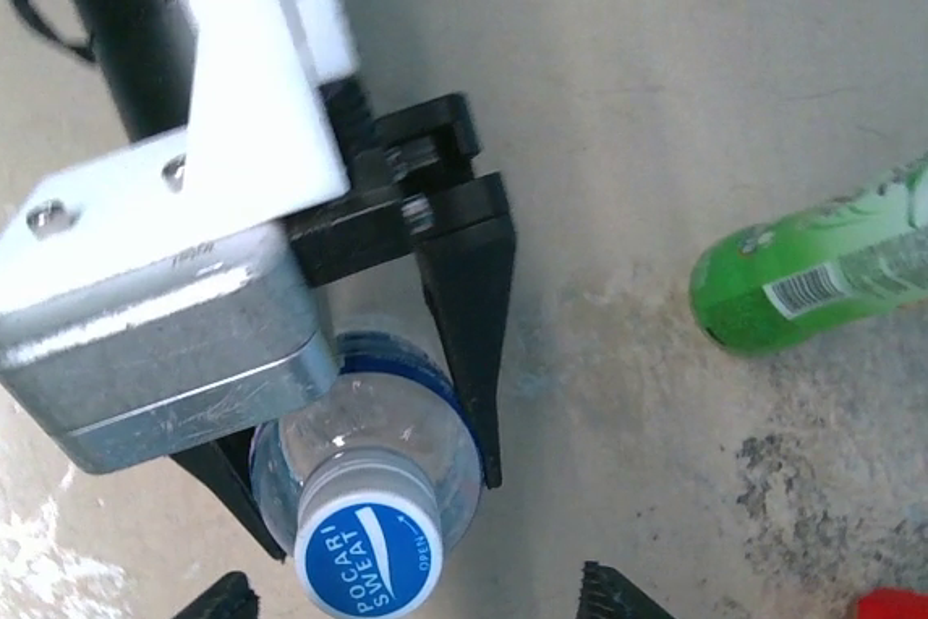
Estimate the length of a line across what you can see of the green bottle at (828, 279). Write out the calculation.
True size ≈ 5.4 cm
Edges: (801, 213), (845, 321)
Size in the image = √((845 − 801)² + (321 − 213)²) = 117 px
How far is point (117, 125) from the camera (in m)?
0.277
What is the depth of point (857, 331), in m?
0.384
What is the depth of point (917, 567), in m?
0.369
